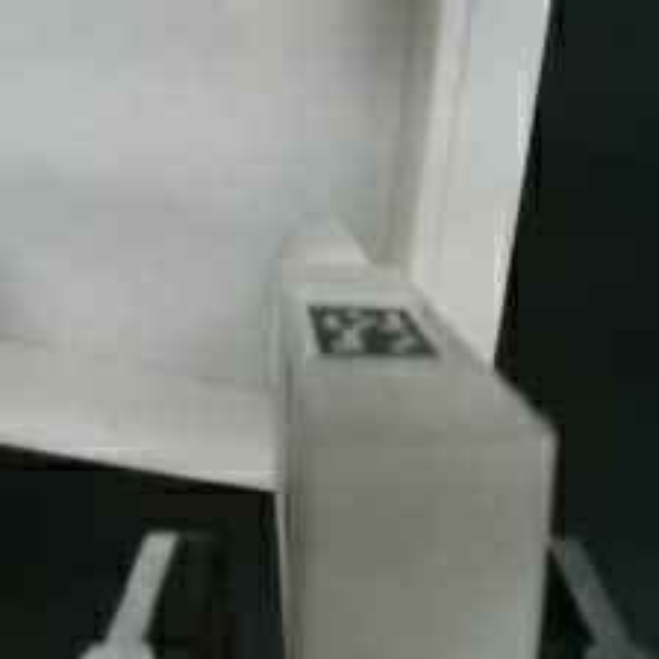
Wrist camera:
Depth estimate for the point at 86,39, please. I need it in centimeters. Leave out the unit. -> 13.1
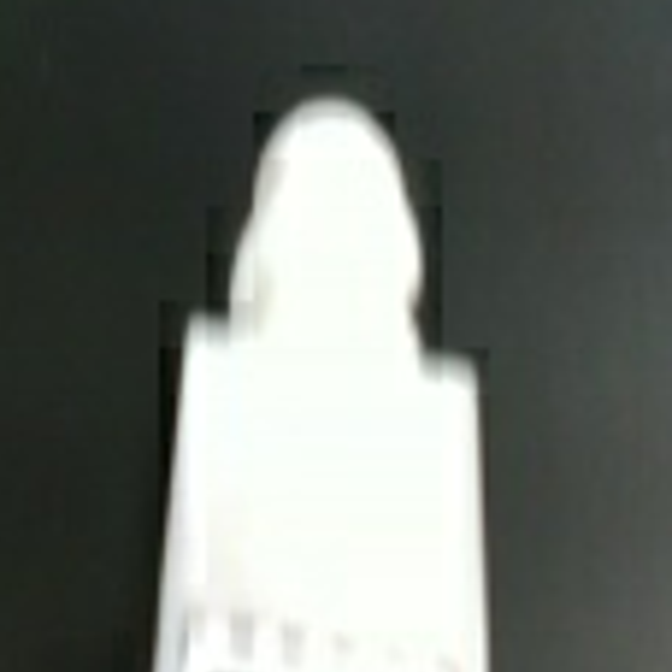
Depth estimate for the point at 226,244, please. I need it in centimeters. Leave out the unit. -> 13.9
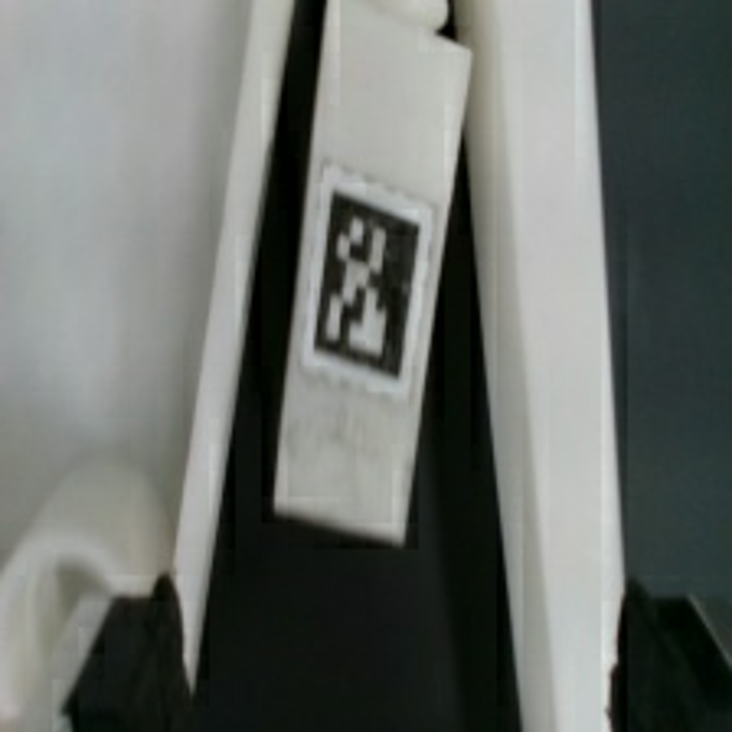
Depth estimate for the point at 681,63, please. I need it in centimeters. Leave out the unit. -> 14.6
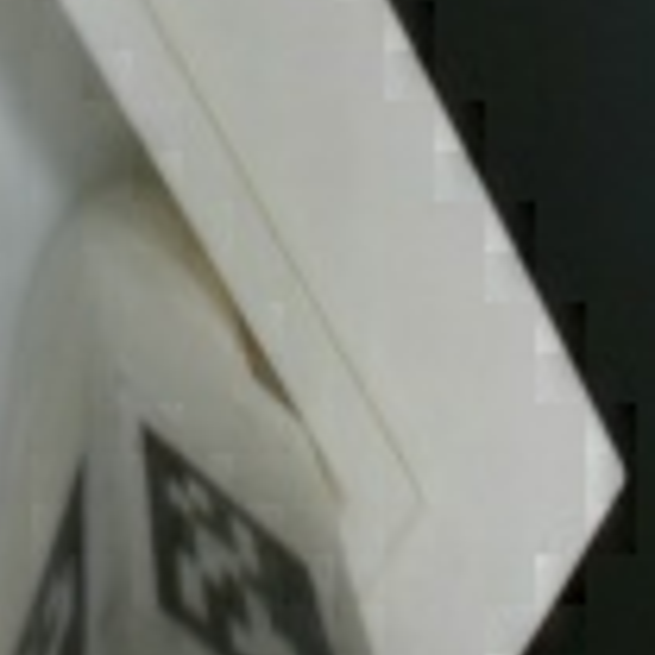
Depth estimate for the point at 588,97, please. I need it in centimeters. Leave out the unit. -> 16.1
